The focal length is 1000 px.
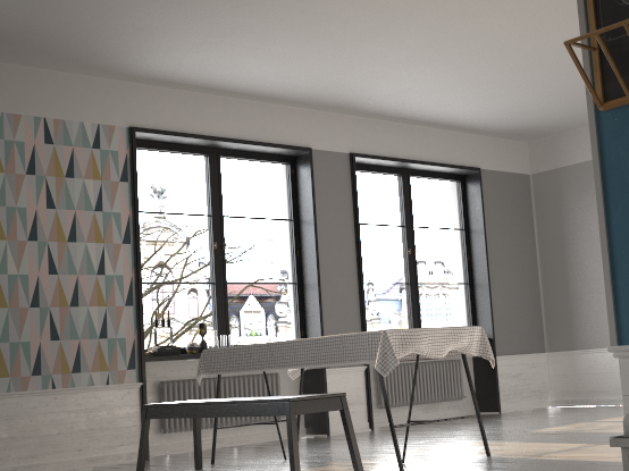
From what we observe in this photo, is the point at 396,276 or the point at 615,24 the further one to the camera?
the point at 396,276

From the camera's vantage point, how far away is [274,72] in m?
8.18

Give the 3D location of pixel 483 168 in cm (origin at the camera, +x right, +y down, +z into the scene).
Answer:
(183, -73, 1080)

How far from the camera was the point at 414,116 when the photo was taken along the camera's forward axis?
32.3 feet

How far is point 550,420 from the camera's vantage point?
8.70m

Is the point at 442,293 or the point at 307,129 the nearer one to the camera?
the point at 307,129

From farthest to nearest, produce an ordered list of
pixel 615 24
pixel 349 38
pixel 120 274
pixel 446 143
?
pixel 446 143 → pixel 120 274 → pixel 349 38 → pixel 615 24

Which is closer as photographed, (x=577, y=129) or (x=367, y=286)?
(x=577, y=129)

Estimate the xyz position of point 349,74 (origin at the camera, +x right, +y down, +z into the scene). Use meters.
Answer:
(0.29, -1.34, 8.34)

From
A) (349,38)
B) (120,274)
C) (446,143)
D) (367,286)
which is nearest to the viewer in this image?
(349,38)

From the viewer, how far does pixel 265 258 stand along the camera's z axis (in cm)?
4709

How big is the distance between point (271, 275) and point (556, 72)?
3899 cm

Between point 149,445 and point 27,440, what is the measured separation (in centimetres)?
116

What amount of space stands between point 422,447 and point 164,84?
3.65 m

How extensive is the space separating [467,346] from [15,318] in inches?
133

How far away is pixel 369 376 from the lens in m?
9.33

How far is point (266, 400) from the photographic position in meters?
5.41

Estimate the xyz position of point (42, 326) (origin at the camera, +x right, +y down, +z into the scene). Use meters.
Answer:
(-1.97, 0.66, 7.53)

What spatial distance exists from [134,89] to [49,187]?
1129mm

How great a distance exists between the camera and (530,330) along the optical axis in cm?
1090

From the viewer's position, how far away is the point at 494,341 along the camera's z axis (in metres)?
10.5

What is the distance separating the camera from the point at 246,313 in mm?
46014

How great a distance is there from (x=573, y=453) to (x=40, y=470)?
12.6 ft
